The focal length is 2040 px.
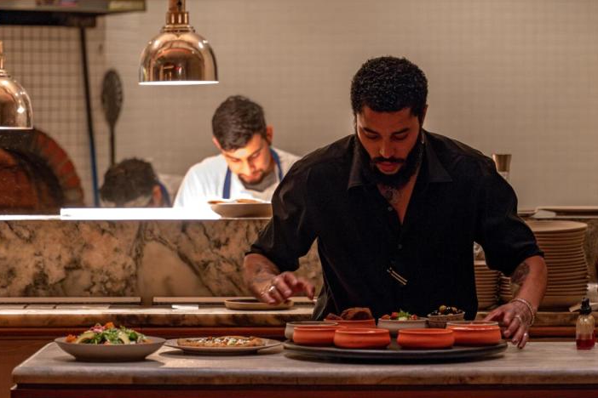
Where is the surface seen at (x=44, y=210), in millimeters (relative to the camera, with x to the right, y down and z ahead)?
(-1707, 77, 13726)

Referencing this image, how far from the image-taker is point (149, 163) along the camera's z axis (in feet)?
45.2

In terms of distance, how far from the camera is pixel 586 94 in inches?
538

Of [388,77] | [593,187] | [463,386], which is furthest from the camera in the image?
[593,187]

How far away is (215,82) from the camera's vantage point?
7513 mm

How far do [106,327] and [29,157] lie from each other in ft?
28.8

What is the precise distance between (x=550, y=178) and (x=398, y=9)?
1.58 m

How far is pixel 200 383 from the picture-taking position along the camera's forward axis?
4.57m

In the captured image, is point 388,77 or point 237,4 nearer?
point 388,77

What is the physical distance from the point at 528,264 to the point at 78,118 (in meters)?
8.49

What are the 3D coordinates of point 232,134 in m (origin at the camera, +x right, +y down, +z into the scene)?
(-0.36, -0.35, 11.17)

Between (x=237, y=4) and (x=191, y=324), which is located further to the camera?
(x=237, y=4)

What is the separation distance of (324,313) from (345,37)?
831cm

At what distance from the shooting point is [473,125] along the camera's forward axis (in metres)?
13.9

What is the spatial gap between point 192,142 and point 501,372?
9.63 meters

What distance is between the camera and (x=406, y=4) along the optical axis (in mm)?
13954

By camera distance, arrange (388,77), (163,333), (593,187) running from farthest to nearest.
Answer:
(593,187) > (163,333) > (388,77)

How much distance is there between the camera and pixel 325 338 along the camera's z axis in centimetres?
478

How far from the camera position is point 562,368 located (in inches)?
179

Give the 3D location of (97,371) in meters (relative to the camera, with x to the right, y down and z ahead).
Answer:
(-0.45, 0.39, 4.60)

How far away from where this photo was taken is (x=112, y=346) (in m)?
4.79

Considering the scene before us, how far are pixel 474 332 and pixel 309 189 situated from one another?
1.12m

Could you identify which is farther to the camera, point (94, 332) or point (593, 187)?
point (593, 187)
